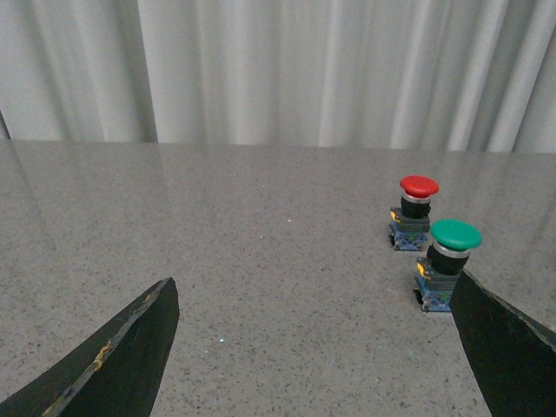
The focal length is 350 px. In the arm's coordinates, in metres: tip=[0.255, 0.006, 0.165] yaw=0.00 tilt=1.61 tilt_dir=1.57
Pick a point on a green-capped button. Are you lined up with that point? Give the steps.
Green-capped button: pixel (456, 234)
Going straight down, the gripper lands: below the picture
Gap right in the picture ≈ 0.132 m
Gap up in the picture ≈ 0.149 m
Picture right, in the arm's axes = (cos(yaw), sin(yaw)) = (cos(0.00), sin(0.00)) = (1.000, 0.000)
Picture up, in the arm's axes = (-sin(yaw), cos(yaw)) = (0.000, 1.000)
Move = gap right × picture right + gap up × picture up = 0.132 × (1.000, 0.000) + 0.149 × (0.000, 1.000) = (0.132, 0.149) m
New position = tip + move = (0.255, 0.006) + (0.132, 0.149) = (0.387, 0.155) m
Distance to move = √(0.132² + 0.149²) = 0.199 m
Lined up (within 0.02 m)? 0.199 ≥ 0.02, so no
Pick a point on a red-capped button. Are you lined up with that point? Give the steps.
Red-capped button: pixel (420, 187)
Going straight down, the gripper lands: below the picture
Gap right in the picture ≈ 0.136 m
Gap up in the picture ≈ 0.240 m
Picture right, in the arm's axes = (cos(yaw), sin(yaw)) = (cos(0.00), sin(0.00)) = (1.000, 0.000)
Picture up, in the arm's axes = (-sin(yaw), cos(yaw)) = (0.000, 1.000)
Move = gap right × picture right + gap up × picture up = 0.136 × (1.000, 0.000) + 0.240 × (0.000, 1.000) = (0.136, 0.240) m
New position = tip + move = (0.255, 0.006) + (0.136, 0.240) = (0.391, 0.246) m
Distance to move = √(0.136² + 0.240²) = 0.276 m
Lined up (within 0.02 m)? 0.276 ≥ 0.02, so no
